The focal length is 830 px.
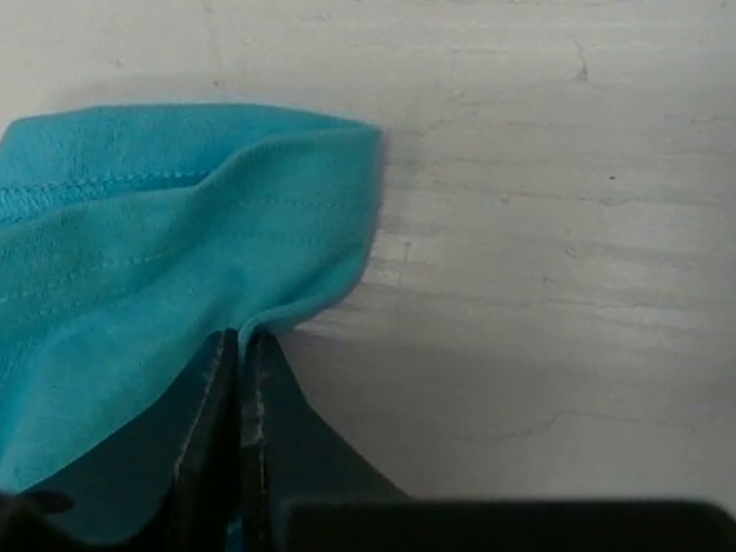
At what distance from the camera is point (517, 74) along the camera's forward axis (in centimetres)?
14.3

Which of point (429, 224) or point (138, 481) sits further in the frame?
point (429, 224)

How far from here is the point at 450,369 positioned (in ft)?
0.476

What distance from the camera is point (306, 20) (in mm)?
148

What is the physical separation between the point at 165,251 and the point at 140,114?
2.6 centimetres

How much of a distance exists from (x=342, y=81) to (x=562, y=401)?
0.067 meters

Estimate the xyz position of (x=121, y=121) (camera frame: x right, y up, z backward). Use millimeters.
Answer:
(-46, 29, -148)

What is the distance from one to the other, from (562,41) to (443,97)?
2.1 centimetres

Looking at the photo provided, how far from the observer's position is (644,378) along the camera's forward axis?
141 millimetres

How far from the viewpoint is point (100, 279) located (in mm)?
148

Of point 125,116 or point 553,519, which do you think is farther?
point 125,116

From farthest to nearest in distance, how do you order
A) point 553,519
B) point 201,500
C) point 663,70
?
point 663,70 → point 201,500 → point 553,519

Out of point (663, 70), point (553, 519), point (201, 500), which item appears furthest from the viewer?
point (663, 70)

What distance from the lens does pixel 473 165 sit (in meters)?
0.144

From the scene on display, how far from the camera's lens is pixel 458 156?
0.474 ft

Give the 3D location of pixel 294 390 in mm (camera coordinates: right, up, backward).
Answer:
(-11, -16, -116)

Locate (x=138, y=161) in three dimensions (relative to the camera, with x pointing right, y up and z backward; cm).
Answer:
(-4.2, 2.1, -14.8)

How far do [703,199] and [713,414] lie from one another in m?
0.035

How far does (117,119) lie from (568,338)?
0.089 metres

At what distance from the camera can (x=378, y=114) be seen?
0.480ft

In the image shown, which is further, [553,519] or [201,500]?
[201,500]

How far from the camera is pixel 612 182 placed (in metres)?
0.141

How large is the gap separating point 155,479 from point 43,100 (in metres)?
0.100
